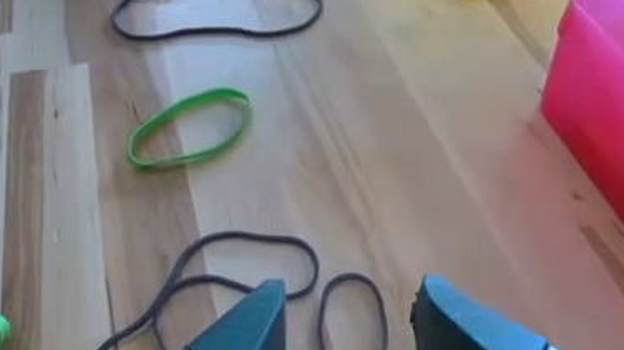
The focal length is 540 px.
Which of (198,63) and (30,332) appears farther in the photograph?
(198,63)

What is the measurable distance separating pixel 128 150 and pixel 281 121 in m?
0.082

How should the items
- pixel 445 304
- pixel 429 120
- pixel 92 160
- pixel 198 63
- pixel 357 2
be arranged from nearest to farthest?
pixel 445 304, pixel 92 160, pixel 429 120, pixel 198 63, pixel 357 2

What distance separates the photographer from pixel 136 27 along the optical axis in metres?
0.344

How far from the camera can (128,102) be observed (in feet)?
0.991

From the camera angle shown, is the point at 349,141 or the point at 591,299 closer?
the point at 591,299

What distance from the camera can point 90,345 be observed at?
0.214 meters

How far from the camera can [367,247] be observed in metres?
0.250

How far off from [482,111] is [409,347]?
0.151 m

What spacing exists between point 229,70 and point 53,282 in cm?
15.6

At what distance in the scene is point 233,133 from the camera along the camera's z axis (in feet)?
0.943

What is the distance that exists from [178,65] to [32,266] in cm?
14.4

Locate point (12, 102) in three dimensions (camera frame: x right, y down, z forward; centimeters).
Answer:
(-16.6, -4.0, 29.8)

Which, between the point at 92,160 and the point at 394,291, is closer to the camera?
the point at 394,291

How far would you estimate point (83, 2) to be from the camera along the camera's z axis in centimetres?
35.7

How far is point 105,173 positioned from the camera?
0.886ft

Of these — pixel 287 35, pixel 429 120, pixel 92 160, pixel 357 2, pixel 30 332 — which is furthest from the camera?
pixel 357 2

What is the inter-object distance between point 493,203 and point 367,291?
83 millimetres

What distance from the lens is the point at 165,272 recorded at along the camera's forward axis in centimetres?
23.6

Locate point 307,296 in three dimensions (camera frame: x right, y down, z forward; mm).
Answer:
(-2, 53, 233)

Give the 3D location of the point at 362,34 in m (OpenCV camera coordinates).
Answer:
(0.032, -0.089, 0.349)

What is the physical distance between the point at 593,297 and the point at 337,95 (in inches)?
6.57

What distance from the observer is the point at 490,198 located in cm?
27.1
